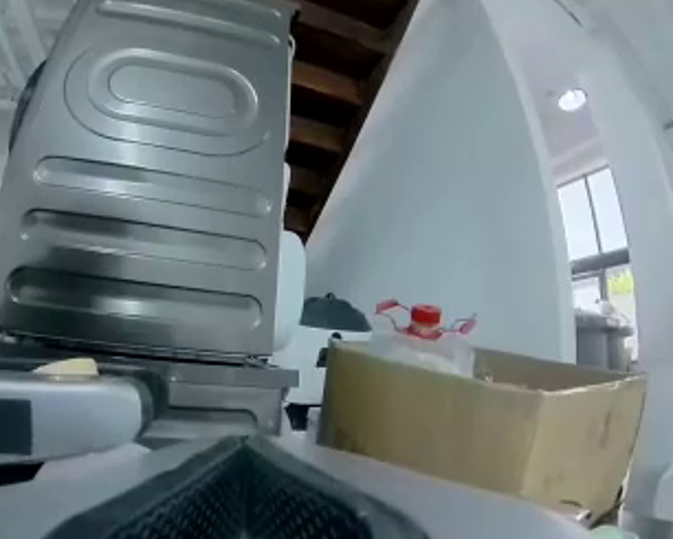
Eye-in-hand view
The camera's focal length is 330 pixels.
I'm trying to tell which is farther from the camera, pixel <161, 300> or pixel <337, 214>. pixel <337, 214>
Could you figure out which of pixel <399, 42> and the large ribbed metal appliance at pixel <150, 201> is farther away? pixel <399, 42>
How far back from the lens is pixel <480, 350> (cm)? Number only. 97.9
